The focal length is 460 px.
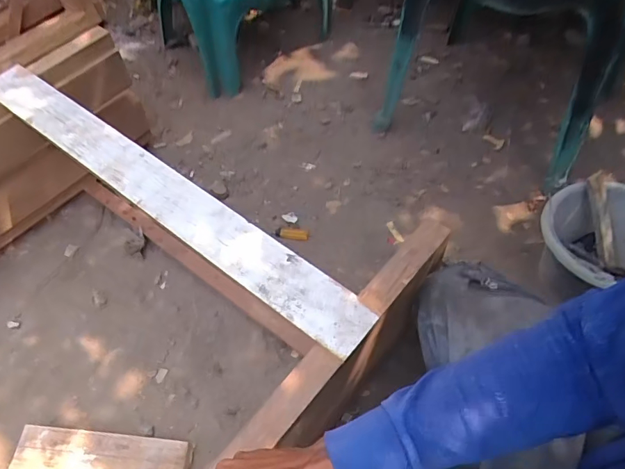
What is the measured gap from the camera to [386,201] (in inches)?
43.30

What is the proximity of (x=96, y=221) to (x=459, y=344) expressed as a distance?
2.822 ft

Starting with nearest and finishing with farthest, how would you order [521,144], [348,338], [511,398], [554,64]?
[511,398] → [348,338] → [521,144] → [554,64]

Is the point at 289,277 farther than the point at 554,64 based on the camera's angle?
No

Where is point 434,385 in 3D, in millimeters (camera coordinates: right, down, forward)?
(103, 128, 376)

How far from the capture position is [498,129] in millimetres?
1188

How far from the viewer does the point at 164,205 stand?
717 millimetres

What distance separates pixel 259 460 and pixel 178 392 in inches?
19.43

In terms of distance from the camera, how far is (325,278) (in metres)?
0.644

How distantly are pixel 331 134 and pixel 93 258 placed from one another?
663 millimetres

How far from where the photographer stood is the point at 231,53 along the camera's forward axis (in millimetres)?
1249

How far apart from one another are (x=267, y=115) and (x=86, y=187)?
0.506 m

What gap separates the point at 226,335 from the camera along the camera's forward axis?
36.10 inches

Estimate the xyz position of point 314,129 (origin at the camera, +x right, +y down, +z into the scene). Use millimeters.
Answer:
(5, -271, 1241)

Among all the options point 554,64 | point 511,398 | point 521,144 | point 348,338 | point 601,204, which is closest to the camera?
point 511,398

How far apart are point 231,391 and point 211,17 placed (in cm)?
84.6

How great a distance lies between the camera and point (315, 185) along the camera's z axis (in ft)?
3.692

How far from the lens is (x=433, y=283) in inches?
28.16

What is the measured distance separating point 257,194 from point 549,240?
0.625m

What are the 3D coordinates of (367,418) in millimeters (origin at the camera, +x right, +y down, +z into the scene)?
(47, 157, 376)

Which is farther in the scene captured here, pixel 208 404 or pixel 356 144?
pixel 356 144

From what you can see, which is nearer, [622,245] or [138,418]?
[138,418]

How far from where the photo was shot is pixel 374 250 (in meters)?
1.018
